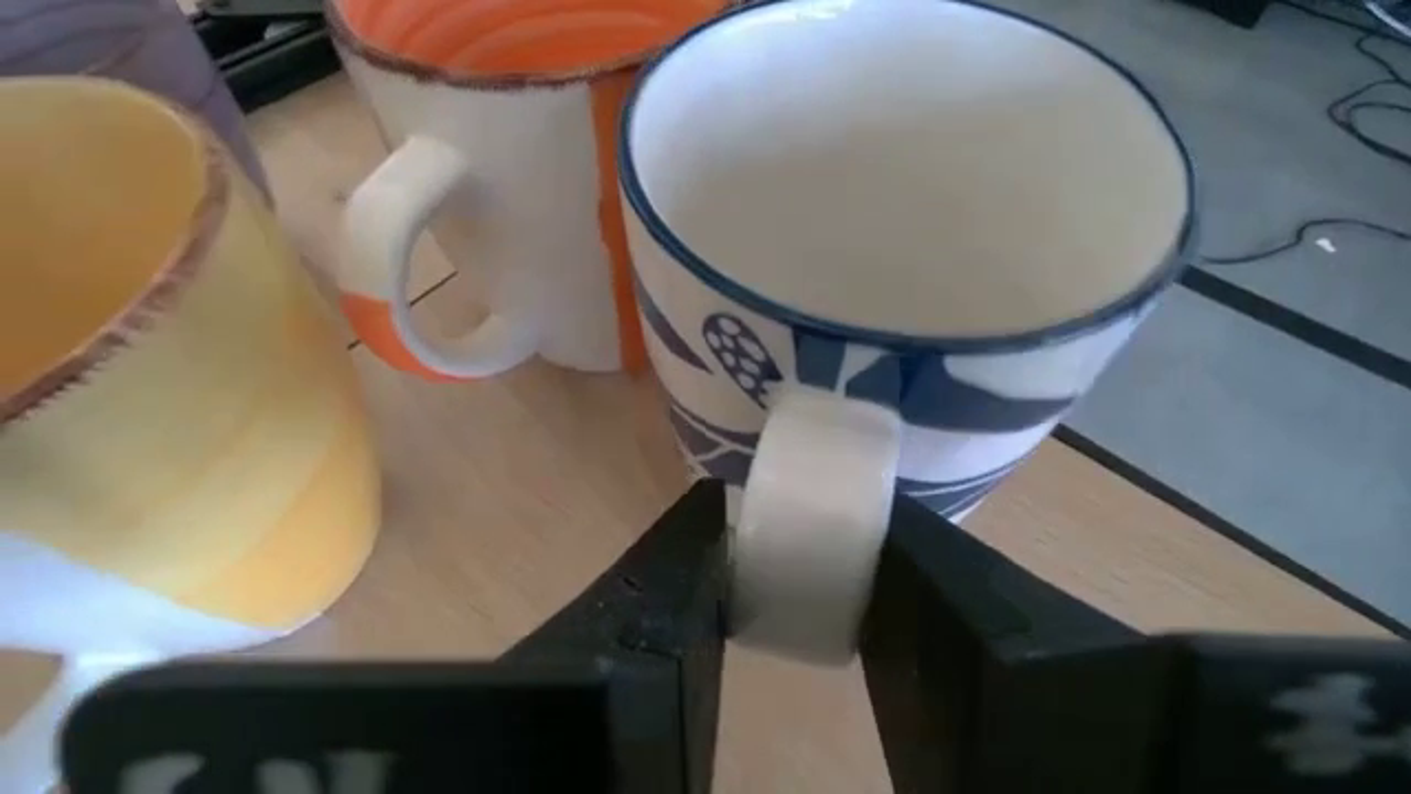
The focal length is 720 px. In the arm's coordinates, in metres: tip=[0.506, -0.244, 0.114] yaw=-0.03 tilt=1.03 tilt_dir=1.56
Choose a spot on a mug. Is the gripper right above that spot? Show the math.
Mug: at (938, 129)
Where the gripper would land: (774, 521)
Offset right in the image ≈ 0.036 m
Offset up in the image ≈ 0.074 m
Image right, in the arm's axes = (cos(yaw), sin(yaw)) = (cos(-0.03), sin(-0.03)) = (1.000, -0.030)
Image up, in the arm's axes = (-sin(yaw), cos(yaw)) = (0.030, 1.000)
Move = offset right · image right + offset up · image up = 0.036 · (1.000, -0.030) + 0.074 · (0.030, 1.000) = (0.038, 0.073) m
Goal = tip + move = (0.506, -0.244) + (0.038, 0.073) = (0.544, -0.171) m
Length of the move = √(0.038² + 0.073²) = 0.082 m
Lined up (within 0.02 m)? 0.082 ≥ 0.02, so no
